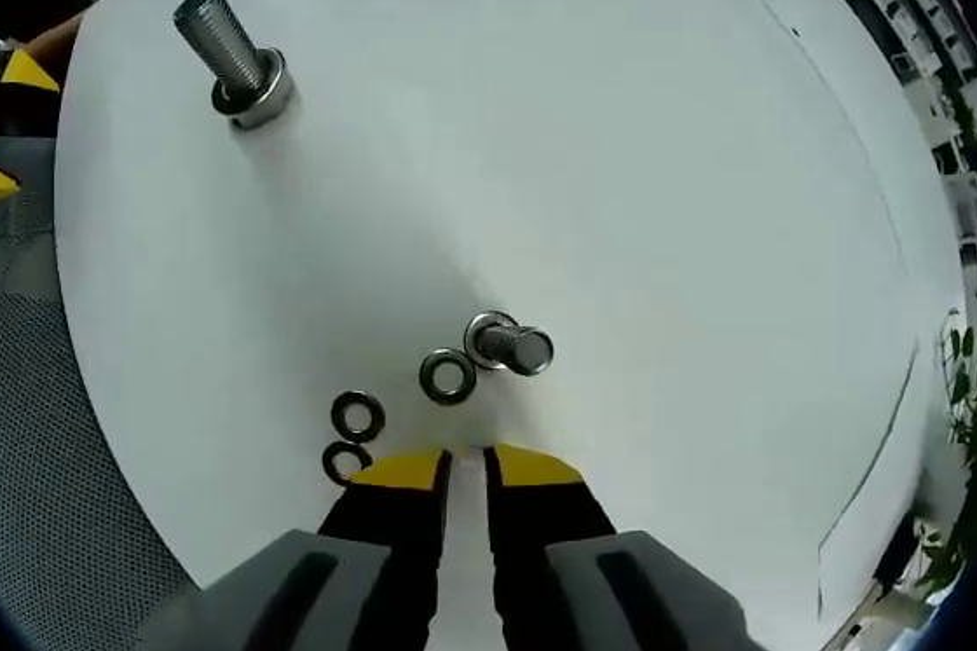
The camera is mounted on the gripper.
(1) Could you tell me whether the washer seen at <445, 355> would fit into a gap 2 inches wide?
a) No
b) Yes
Solution: b
